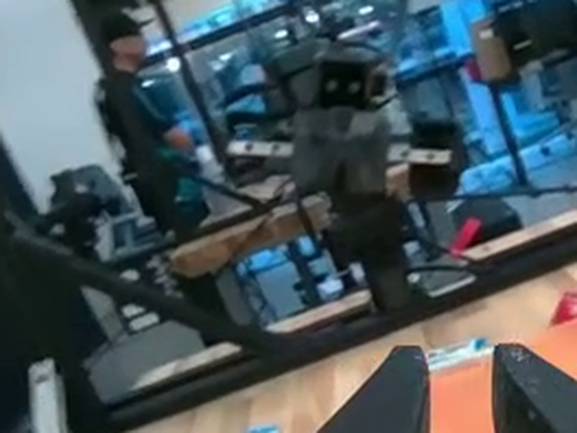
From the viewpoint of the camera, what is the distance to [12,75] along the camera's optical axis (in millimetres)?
3391

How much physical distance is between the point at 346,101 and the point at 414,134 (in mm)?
60

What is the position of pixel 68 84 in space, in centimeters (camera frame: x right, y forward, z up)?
(-95.5, 340.4, 58.3)

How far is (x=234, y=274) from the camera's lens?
6.263 ft

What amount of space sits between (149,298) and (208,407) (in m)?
0.132

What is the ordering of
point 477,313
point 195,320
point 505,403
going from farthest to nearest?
point 195,320 > point 477,313 > point 505,403

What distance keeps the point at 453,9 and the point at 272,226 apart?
2835 millimetres

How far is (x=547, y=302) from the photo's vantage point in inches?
25.91

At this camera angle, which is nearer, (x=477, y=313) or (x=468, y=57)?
(x=477, y=313)

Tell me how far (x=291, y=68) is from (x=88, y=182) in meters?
1.843

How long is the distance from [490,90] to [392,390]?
4.288m

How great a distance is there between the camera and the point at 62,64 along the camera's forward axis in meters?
3.399

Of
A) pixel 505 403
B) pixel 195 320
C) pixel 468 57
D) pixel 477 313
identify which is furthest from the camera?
pixel 468 57

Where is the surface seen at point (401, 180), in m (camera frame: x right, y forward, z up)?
(0.091, 0.567, 0.029)

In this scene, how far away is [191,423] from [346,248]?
0.788 feet

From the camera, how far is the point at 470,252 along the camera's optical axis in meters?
0.831

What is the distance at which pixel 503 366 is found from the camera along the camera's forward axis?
95mm

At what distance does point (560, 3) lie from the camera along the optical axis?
3.836 m

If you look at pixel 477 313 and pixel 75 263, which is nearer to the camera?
pixel 477 313

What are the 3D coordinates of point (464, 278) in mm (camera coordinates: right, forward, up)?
(192, 755, -67)

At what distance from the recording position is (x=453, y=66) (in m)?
4.265

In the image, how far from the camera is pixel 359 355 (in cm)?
72.8

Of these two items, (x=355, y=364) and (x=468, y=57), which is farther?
(x=468, y=57)
